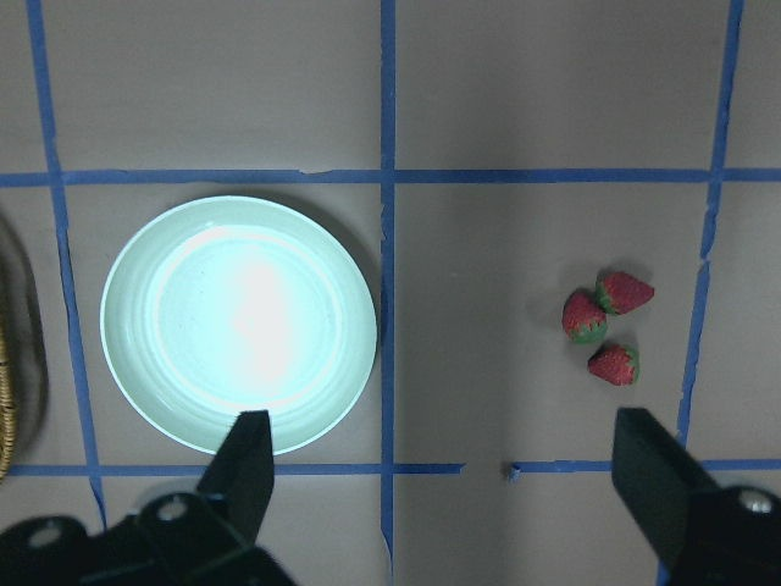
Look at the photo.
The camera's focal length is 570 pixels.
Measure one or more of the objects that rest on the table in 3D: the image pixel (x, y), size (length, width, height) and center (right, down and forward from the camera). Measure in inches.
red strawberry: [618, 293], [1.4, 1.0, 1.1], [6.6, -0.1, 16.3] in
red strawberry: [583, 321], [1.2, 1.1, 1.2], [5.5, 0.6, 16.5] in
red strawberry: [616, 364], [1.4, 1.0, 1.2], [6.7, 2.0, 16.9] in

